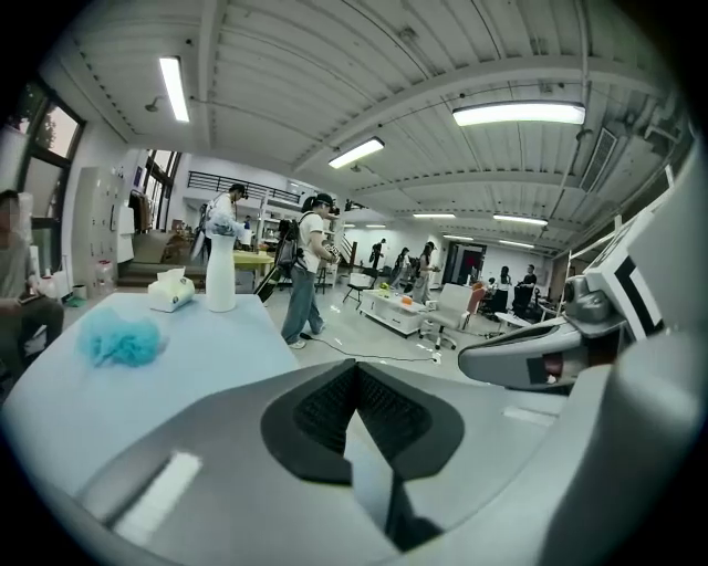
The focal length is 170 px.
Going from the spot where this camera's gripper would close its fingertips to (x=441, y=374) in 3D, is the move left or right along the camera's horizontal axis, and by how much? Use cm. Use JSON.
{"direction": "right", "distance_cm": 92.9}

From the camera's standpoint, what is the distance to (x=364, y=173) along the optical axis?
354.0 centimetres

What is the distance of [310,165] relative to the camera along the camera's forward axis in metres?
3.431

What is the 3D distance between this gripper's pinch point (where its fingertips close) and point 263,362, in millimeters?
288

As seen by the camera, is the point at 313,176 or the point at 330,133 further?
the point at 313,176

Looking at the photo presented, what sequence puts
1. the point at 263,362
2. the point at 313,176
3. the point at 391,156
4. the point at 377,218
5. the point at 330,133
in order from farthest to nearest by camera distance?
the point at 377,218 > the point at 313,176 > the point at 391,156 > the point at 330,133 > the point at 263,362

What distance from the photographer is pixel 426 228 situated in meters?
5.112

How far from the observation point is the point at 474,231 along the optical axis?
4.741 meters

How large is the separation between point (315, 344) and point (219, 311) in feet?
4.738

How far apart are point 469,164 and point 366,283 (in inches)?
113.85

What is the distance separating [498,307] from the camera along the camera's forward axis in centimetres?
394.9

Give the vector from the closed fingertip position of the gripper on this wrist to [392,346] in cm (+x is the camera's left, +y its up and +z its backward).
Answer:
(-49.1, -78.5, -185.3)

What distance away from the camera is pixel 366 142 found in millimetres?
1880

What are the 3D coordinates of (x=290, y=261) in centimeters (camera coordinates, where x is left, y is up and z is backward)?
(51.7, 15.1, -135.4)

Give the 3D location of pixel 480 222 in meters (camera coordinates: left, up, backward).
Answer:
(-4.054, 1.788, -4.359)

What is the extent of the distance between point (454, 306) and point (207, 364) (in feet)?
8.830

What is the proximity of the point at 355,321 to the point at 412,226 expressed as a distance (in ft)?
13.607

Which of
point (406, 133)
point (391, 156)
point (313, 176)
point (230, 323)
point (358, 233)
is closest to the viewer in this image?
point (230, 323)

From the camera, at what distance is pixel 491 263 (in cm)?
461.9

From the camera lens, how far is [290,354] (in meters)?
0.343

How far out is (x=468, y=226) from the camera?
15.446 ft

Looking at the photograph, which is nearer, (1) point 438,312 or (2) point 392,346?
(2) point 392,346

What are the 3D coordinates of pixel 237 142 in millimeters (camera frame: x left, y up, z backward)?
(2333, 2804, -2415)

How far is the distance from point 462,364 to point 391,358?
178.6 centimetres

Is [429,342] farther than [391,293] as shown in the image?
No

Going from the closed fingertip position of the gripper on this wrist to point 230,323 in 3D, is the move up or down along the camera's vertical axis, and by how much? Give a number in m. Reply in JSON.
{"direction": "down", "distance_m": 0.069}

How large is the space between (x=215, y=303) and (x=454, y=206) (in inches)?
211.86
